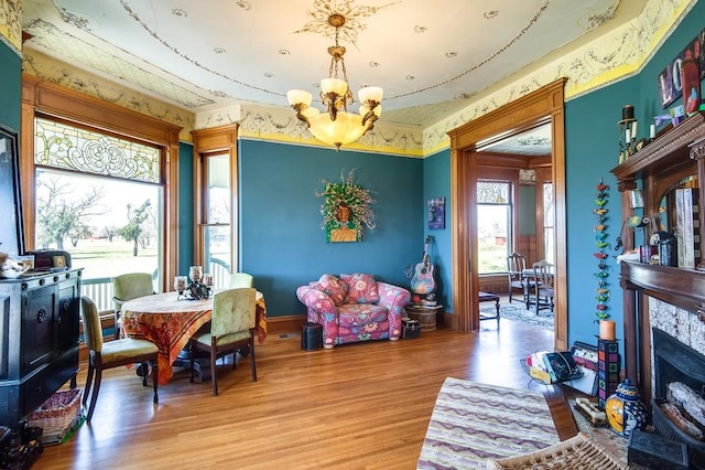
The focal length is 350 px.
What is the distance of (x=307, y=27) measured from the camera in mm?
2764

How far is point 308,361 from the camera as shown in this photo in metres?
3.97

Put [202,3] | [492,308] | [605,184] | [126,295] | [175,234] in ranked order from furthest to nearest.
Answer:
[492,308], [175,234], [126,295], [605,184], [202,3]

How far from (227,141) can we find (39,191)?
223 cm

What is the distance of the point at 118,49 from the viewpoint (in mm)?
3301

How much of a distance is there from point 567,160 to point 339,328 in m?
3.21

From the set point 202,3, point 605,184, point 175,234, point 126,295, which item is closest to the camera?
point 202,3

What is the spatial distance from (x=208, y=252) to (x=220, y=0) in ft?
11.9

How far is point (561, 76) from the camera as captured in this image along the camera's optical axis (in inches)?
142

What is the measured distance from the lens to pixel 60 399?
2551 millimetres

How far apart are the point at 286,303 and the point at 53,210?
118 inches

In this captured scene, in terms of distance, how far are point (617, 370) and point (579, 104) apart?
2451mm

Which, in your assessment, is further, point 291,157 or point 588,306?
point 291,157

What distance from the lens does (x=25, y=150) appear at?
3512 mm

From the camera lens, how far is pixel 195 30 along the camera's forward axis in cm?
282

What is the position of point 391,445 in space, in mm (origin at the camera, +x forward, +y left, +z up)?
(2357, -264, -1418)

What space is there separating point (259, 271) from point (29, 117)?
9.83 feet

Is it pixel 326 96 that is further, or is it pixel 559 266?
pixel 559 266

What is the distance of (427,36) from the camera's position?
9.47 ft

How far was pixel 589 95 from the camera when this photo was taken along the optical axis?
10.9 feet

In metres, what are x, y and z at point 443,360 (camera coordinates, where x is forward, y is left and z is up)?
(3.99, -1.04, -1.43)

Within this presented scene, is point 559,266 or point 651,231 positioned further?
point 559,266

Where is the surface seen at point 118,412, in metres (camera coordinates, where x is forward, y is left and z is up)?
(2.81, 1.89, -1.42)
